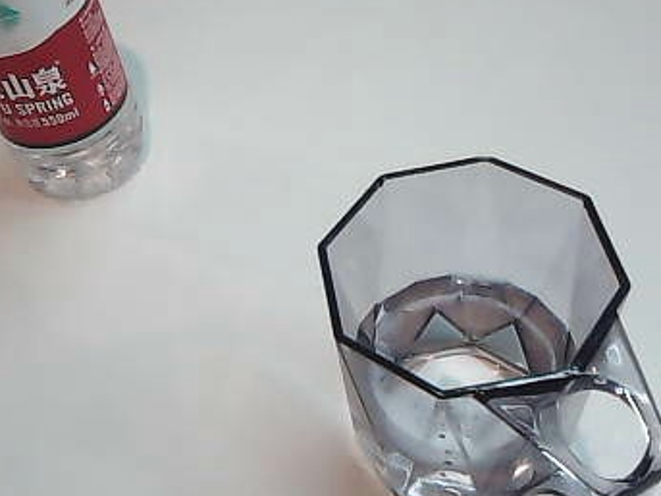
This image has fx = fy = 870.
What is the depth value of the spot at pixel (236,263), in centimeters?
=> approximately 37.4 cm
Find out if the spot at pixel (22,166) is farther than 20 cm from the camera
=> yes
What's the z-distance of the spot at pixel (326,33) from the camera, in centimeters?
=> approximately 46.6 cm
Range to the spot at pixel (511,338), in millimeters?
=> approximately 311 mm
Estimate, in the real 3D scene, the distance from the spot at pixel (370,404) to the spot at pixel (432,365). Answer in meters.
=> approximately 0.091 m
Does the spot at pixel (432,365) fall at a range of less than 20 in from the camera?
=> yes
